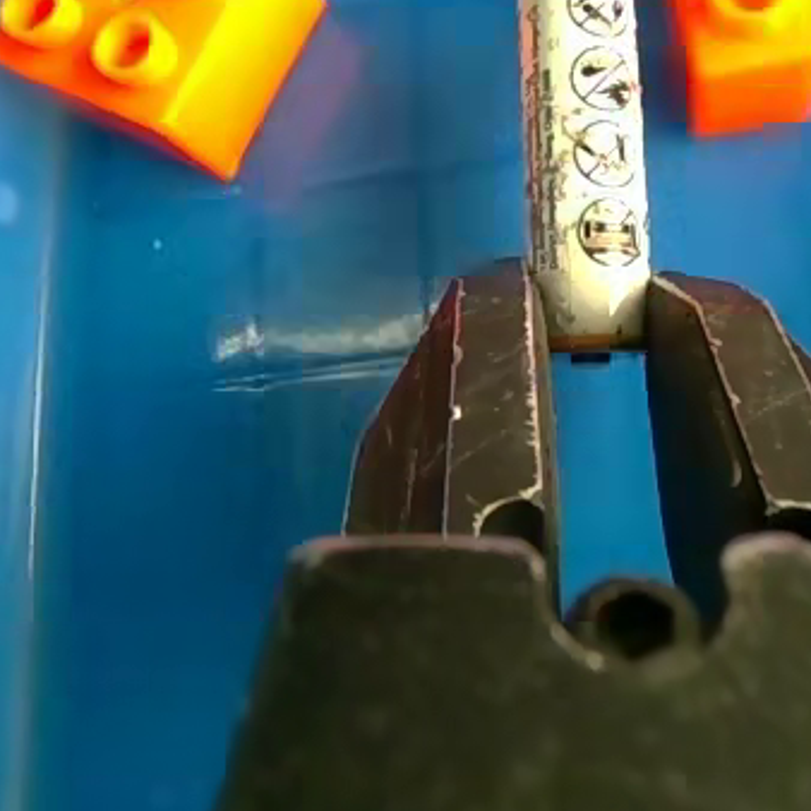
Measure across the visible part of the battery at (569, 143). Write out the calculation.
Real size ≈ 1.4 cm
Edges: (523, 145), (641, 140)
Apparent size = √((641 − 523)² + (145 − 140)²) = 118 px
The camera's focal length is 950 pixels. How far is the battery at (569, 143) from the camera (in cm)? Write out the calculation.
Distance from the camera = focal length × real size ÷ apparent size = 950 × 1.4 ÷ 118 = 11.3 cm
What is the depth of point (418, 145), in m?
0.122
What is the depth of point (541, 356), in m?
0.086
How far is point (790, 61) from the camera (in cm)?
10.2
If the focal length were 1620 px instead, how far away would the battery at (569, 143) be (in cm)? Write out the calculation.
Distance from the camera = focal length × real size ÷ apparent size = 1620 × 1.4 ÷ 118 = 19.2 cm
